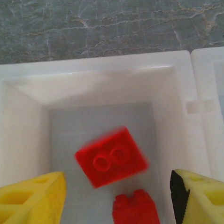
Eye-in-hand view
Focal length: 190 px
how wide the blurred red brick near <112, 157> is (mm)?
Approximately 42 mm.
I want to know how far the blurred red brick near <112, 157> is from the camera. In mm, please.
129 mm.
